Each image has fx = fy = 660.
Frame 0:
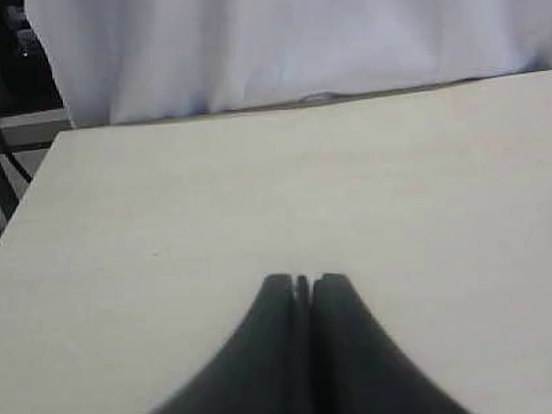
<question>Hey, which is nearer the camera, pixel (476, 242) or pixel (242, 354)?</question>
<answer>pixel (242, 354)</answer>
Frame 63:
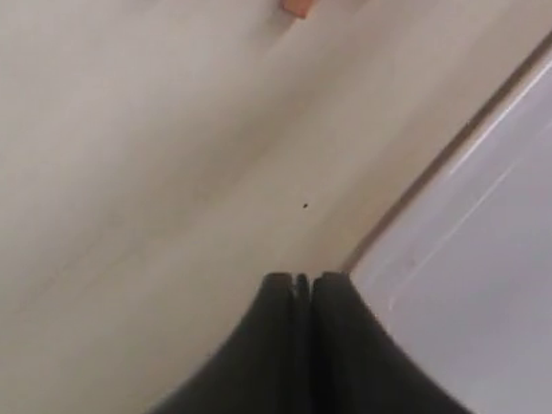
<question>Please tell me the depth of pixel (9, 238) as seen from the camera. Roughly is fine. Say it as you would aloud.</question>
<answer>one hundred ninety-seven millimetres</answer>
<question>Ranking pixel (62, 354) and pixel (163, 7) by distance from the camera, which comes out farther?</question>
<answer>pixel (62, 354)</answer>
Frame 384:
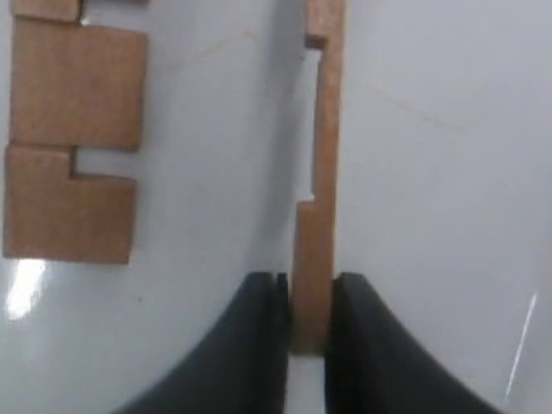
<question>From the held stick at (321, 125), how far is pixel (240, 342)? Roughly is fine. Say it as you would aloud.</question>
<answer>forty millimetres</answer>
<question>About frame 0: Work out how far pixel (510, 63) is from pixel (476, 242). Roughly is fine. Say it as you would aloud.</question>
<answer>three hundred seven millimetres</answer>
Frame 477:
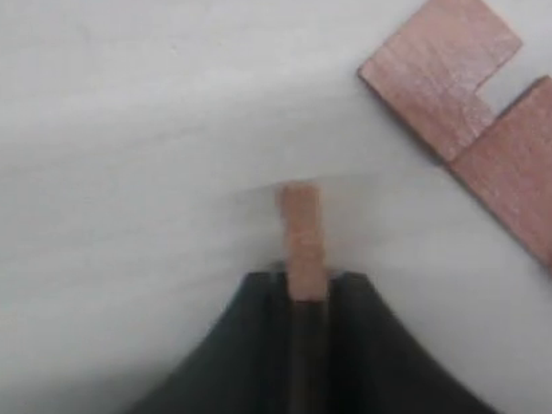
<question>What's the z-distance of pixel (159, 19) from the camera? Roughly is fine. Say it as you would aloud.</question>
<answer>one hundred thirty-one millimetres</answer>
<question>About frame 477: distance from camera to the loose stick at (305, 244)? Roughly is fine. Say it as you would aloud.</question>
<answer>one hundred fourteen millimetres</answer>
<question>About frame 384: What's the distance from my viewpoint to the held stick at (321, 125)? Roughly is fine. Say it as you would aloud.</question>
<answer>one hundred ten millimetres</answer>
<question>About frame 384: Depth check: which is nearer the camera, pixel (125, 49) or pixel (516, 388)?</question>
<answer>pixel (125, 49)</answer>
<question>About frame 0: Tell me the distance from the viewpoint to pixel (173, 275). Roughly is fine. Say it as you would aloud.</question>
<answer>four hundred seventy-three millimetres</answer>
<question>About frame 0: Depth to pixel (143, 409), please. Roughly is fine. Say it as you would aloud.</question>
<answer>three hundred seventy-four millimetres</answer>
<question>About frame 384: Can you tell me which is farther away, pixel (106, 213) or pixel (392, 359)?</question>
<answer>pixel (106, 213)</answer>
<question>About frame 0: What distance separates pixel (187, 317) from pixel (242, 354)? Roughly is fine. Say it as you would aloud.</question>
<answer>three hundred fifty-three millimetres</answer>
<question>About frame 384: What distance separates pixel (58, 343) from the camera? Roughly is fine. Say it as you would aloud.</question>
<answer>one hundred fifty-five millimetres</answer>
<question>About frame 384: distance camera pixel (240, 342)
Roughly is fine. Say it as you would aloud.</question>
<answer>ninety millimetres</answer>
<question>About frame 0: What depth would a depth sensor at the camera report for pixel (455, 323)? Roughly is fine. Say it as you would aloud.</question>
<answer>three hundred eighty-nine millimetres</answer>
